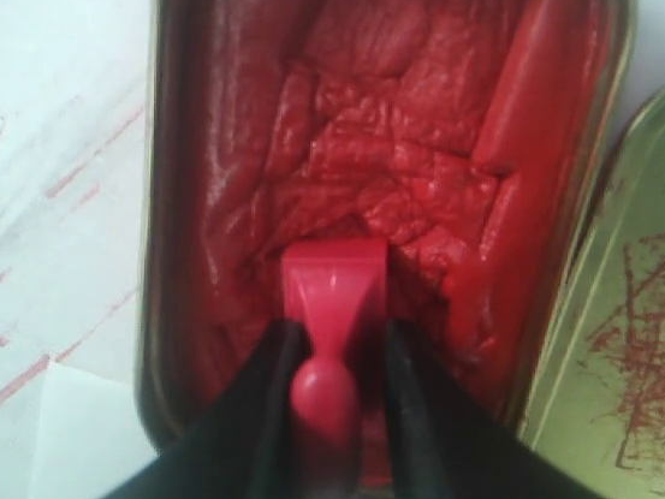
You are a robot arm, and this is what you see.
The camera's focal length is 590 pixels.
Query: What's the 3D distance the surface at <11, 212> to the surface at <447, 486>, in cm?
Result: about 12.7 cm
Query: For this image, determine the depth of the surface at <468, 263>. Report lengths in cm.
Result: about 13.0 cm
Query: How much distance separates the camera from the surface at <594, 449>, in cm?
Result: about 15.2 cm
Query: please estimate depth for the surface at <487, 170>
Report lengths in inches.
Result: about 4.9 in
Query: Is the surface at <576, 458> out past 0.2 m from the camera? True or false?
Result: false
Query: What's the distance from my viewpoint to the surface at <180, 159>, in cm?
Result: about 12.8 cm
